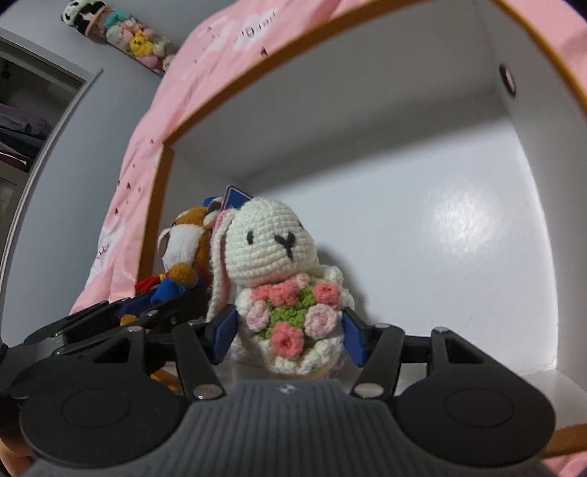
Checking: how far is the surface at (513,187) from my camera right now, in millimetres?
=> 140 millimetres.
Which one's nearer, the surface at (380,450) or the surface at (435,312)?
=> The surface at (380,450).
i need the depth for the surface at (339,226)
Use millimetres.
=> 230 millimetres.
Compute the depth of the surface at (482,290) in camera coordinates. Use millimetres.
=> 144 millimetres.
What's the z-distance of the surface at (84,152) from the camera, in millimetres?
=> 1212 millimetres.
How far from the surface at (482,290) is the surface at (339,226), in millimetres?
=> 127 millimetres.
